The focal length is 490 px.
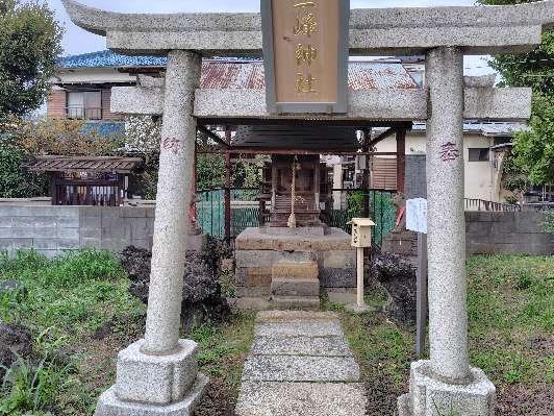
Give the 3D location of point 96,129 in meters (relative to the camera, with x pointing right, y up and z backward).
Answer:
(-7.73, 3.35, -21.28)

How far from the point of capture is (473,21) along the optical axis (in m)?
4.05

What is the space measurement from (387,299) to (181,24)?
18.4 feet

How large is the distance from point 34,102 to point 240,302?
597 inches

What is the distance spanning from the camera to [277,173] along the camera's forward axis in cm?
986

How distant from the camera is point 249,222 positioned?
13.8m

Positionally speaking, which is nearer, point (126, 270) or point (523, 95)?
point (523, 95)

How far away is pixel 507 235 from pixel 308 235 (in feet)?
17.5

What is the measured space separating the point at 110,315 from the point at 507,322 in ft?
18.2

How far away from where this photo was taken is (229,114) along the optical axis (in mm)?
4452

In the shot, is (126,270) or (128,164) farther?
(128,164)

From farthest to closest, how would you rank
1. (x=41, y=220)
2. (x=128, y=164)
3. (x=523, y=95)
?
(x=128, y=164) > (x=41, y=220) > (x=523, y=95)

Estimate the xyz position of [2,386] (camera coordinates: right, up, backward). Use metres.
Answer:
(-2.47, -1.61, -4.55)

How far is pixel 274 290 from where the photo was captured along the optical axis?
325 inches

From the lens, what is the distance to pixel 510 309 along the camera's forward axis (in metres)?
7.10

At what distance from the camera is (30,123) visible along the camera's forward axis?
18840 mm

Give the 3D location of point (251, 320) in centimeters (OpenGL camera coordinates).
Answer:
(-38, -169, -744)

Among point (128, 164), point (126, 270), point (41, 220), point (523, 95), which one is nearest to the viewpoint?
point (523, 95)

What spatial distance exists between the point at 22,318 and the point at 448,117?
19.9 ft

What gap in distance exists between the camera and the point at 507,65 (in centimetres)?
1235

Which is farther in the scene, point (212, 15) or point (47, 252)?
point (47, 252)

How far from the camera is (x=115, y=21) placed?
14.7ft

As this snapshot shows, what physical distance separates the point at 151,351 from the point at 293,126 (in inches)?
238
